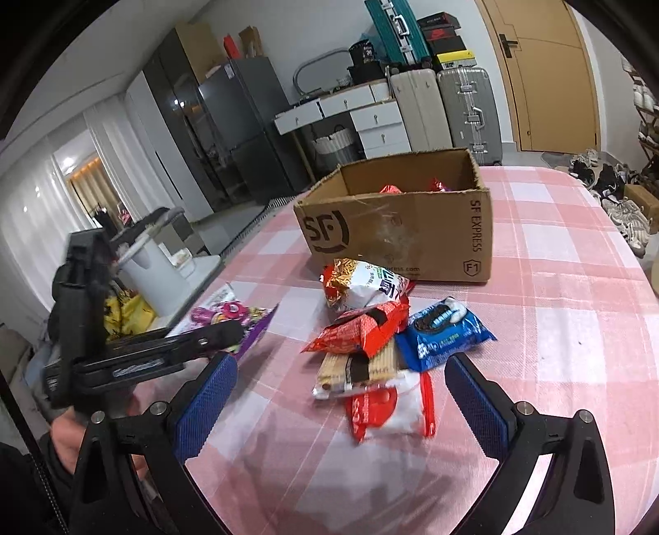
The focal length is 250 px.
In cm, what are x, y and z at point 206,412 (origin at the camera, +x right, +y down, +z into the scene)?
(-4.9, 4.7, 7.5)

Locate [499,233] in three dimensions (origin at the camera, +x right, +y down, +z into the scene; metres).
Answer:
(0.226, -0.073, 0.305)

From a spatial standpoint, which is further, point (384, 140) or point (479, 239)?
point (384, 140)

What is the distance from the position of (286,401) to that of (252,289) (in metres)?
0.234

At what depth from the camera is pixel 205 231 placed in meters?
3.126

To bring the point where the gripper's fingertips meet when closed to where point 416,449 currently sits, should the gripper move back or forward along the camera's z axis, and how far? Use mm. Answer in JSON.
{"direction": "forward", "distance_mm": 29}

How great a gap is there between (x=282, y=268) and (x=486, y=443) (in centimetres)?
40.5

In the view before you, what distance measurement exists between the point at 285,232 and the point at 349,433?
454 mm

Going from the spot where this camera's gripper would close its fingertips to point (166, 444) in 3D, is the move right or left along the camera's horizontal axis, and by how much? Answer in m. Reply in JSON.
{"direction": "left", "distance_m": 0.051}

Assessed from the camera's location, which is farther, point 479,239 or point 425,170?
point 425,170

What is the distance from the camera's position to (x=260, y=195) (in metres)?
2.775

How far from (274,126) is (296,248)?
236.5 centimetres

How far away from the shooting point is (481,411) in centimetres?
7.1

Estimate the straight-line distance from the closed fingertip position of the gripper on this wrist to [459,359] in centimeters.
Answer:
5.9

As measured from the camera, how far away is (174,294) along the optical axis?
0.737m

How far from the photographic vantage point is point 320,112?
6.204 ft

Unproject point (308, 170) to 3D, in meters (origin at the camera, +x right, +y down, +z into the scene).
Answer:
(-0.348, -1.228, 2.514)

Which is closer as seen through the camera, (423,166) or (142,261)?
(423,166)

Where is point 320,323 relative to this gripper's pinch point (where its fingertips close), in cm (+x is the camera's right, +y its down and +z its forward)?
(-2.5, 1.0, 17.0)

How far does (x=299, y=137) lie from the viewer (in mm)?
2268

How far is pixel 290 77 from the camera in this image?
202.4cm

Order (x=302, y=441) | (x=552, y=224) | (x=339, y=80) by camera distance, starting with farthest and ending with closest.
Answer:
(x=339, y=80) → (x=552, y=224) → (x=302, y=441)

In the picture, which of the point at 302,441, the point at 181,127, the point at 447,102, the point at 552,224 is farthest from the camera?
the point at 181,127

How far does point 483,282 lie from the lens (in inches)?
10.05

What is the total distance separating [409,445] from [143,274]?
84.7cm

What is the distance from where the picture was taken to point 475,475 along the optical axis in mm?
124

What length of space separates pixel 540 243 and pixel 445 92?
1.942 m
